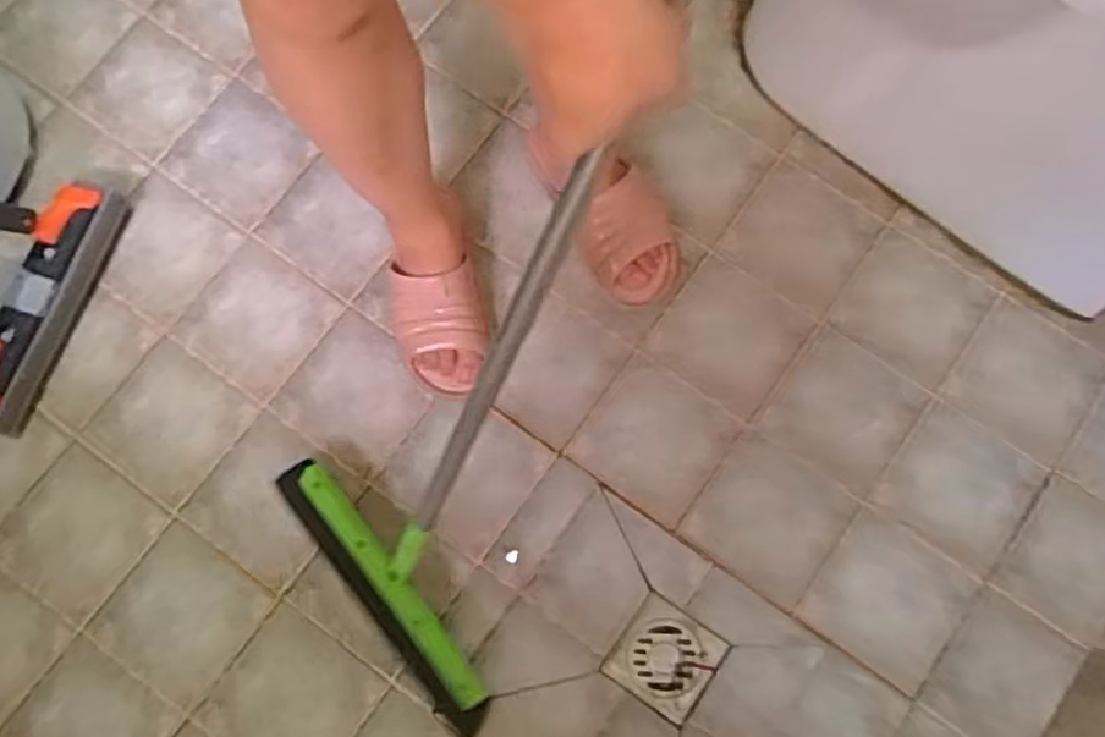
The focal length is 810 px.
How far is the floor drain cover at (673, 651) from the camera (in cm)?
85.2
